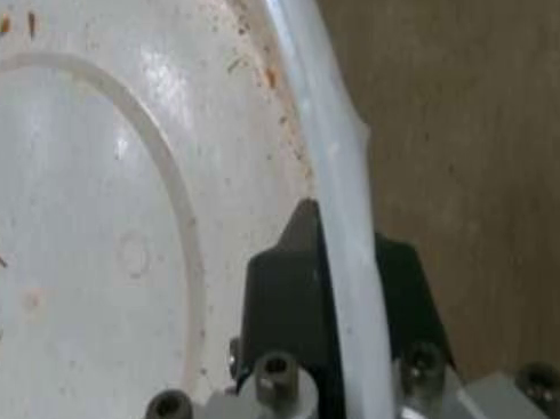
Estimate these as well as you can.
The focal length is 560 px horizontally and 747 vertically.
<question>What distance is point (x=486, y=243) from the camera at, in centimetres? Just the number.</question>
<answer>71.3</answer>
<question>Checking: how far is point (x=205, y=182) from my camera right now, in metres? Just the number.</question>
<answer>0.162</answer>
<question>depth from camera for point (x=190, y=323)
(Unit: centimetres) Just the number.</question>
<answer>16.3</answer>
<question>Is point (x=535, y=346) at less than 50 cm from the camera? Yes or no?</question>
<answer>No.</answer>
